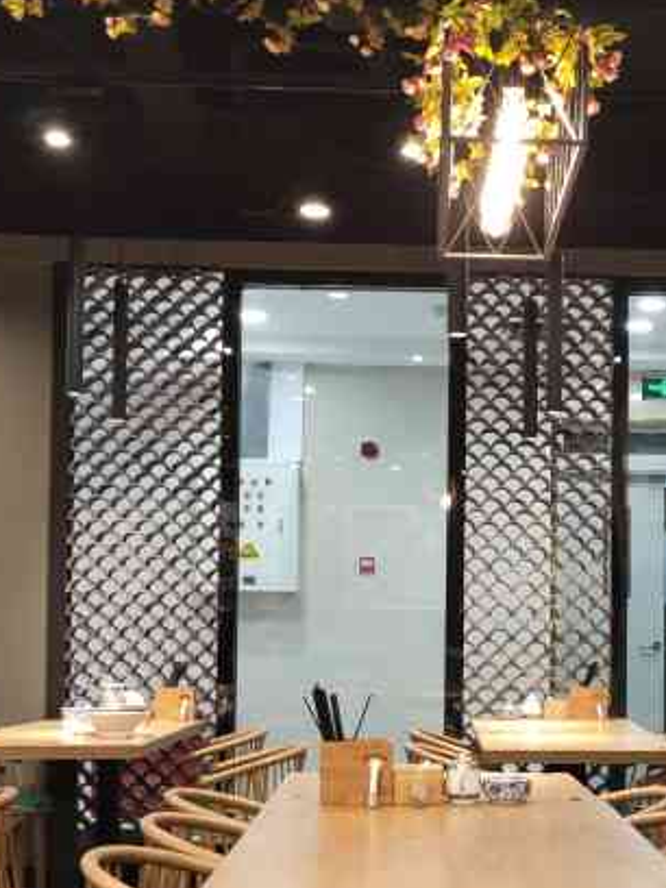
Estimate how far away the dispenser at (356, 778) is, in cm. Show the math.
Opposite edges: (317, 774), (395, 774)
Real span ≈ 19.2 cm
Span in pixels = 395 - 317 = 78 px
Focal length ≈ 1460 px
Distance = focal length × real span / span in pixels = 1460 × 19.2 / 78 = 359.4 cm
